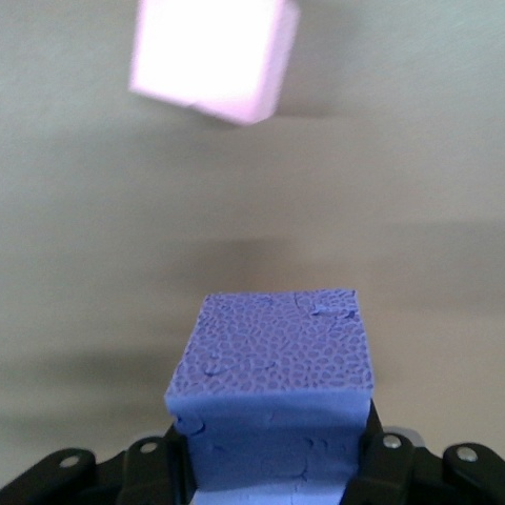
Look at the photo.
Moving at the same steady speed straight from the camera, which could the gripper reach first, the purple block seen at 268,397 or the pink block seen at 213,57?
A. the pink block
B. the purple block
B.
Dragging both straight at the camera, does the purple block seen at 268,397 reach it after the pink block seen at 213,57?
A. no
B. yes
A.
